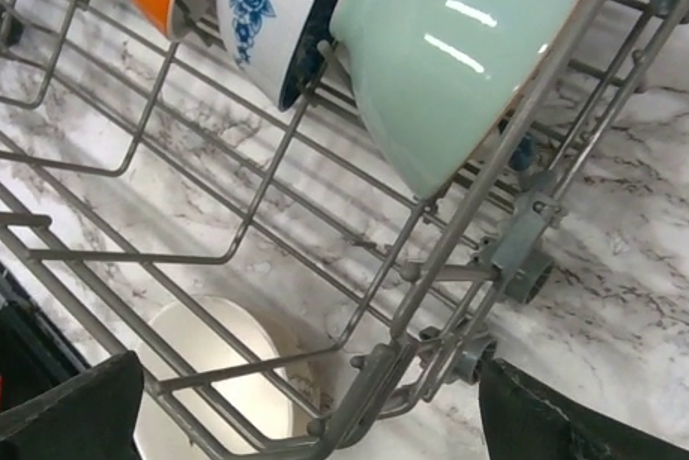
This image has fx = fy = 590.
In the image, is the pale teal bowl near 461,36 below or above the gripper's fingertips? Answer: In the image, the pale teal bowl near 461,36 is above the gripper's fingertips.
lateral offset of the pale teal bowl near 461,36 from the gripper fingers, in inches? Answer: Probably 1.8 in to the right.
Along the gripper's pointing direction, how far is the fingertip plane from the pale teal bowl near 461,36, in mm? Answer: 90 mm or so.
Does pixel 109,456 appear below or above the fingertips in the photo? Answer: In the photo, pixel 109,456 is below the fingertips.
